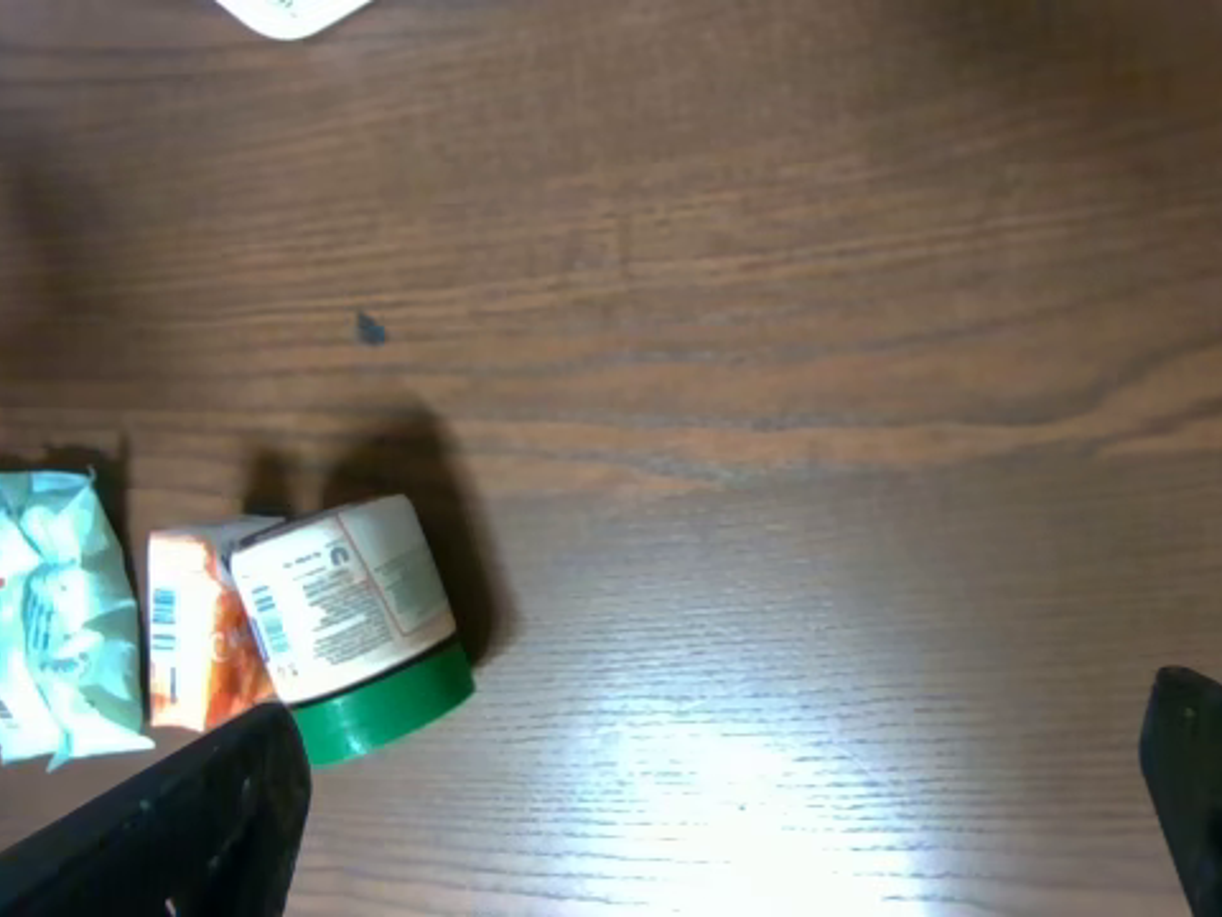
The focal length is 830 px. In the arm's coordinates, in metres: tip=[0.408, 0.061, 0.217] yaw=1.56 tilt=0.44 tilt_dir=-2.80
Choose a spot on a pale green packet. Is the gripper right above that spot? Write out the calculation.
Pale green packet: at (39, 574)
Going straight down, the gripper lands at: (801, 538)
Gap right in the picture ≈ -0.319 m
Gap up in the picture ≈ -0.019 m
Picture right, in the arm's axes = (cos(yaw), sin(yaw)) = (cos(1.56), sin(1.56)) = (0.011, 1.000)
Picture up, in the arm's axes = (-sin(yaw), cos(yaw)) = (-1.000, 0.011)
Move = gap right × picture right + gap up × picture up = -0.319 × (0.011, 1.000) + (-0.019) × (-1.000, 0.011) = (0.015, -0.319) m
Goal = tip + move = (0.408, 0.061) + (0.015, -0.319) = (0.423, -0.258) m
Length of the move = √(0.015² + (-0.319)²) = 0.319 m
Lined up (within 0.02 m)? 0.319 ≥ 0.02, so no
